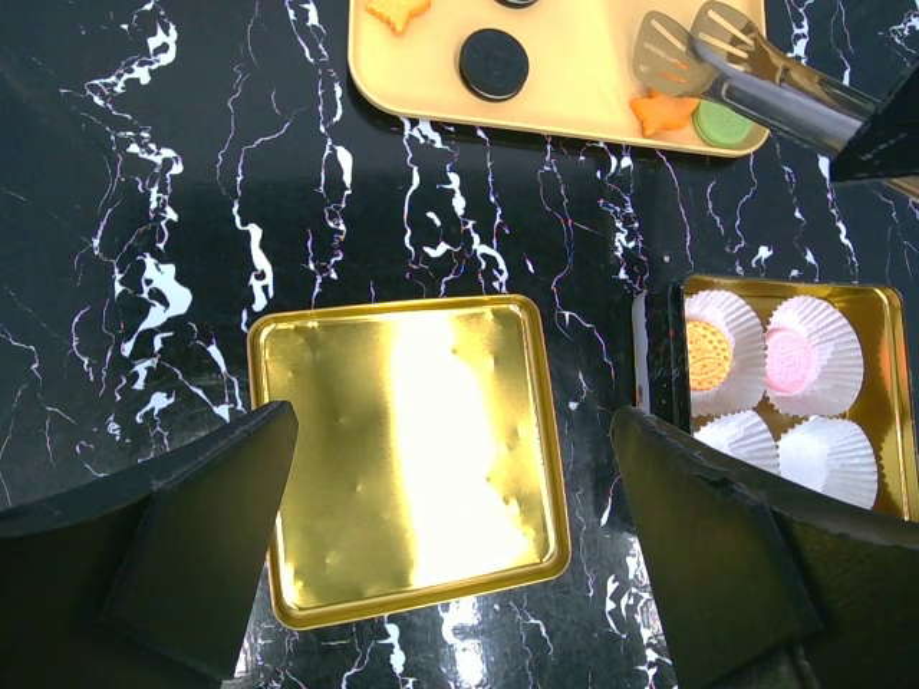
the empty paper cup at x=830, y=457 side relative to gripper (left/right): right
gripper approach offset of the gold lid at x=409, y=460: 8.5 centimetres
TCP approach distance the orange cookie at x=664, y=112: 29.6 centimetres
forward gap from the gripper tips along the gripper's axis to the empty paper cup at x=830, y=457: 11.1 centimetres
